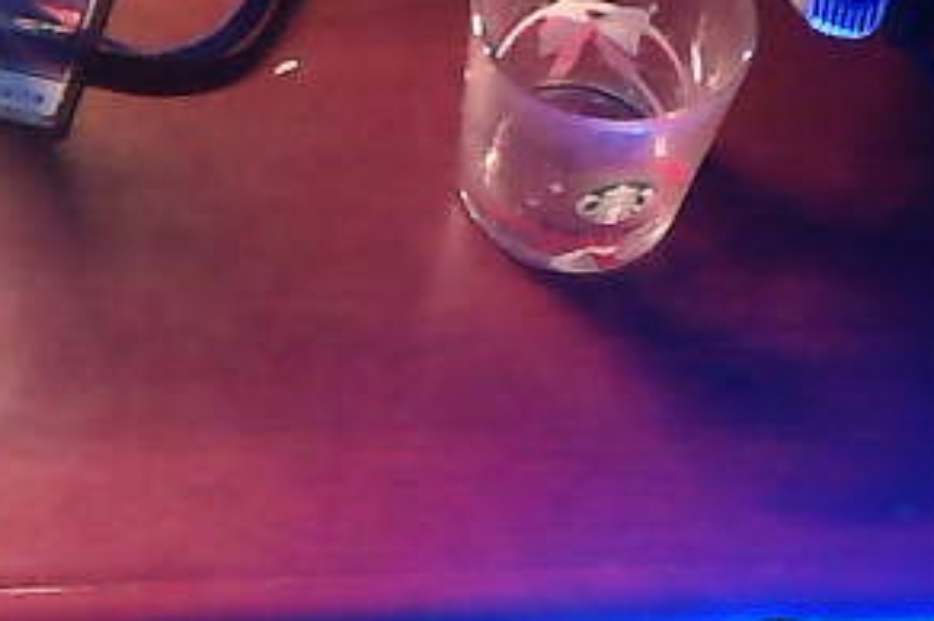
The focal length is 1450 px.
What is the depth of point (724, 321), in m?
0.46
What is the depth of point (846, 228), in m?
0.47
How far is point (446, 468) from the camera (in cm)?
43.0
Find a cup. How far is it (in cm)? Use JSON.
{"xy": [612, 27], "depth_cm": 44.2}
